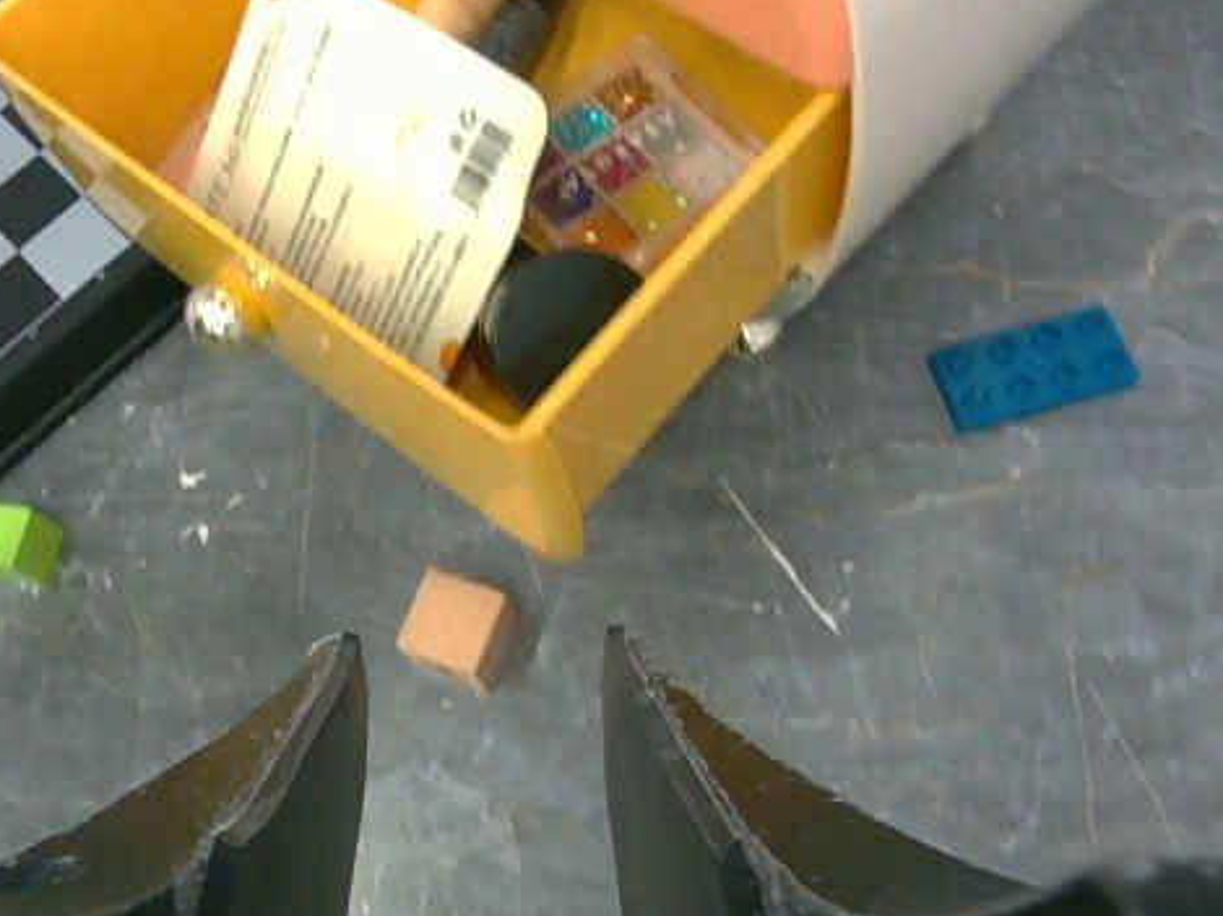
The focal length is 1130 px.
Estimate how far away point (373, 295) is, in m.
0.320
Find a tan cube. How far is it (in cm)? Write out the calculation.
Position in the image: (461, 628)
Opposite edges: (409, 606), (508, 647)
Size in pixels = √((508 - 409)² + (647 - 606)²) = 107 px
True size ≈ 3.7 cm
Distance from the camera = focal length · true size / size in pixels = 1130 · 3.7 / 107 = 39.1 cm
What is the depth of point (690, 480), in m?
0.416
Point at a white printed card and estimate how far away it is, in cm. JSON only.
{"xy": [373, 154], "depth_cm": 31.3}
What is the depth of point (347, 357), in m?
0.274
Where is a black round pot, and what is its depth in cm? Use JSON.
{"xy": [555, 323], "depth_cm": 28.4}
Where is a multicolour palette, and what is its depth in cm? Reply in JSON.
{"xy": [620, 147], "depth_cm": 34.2}
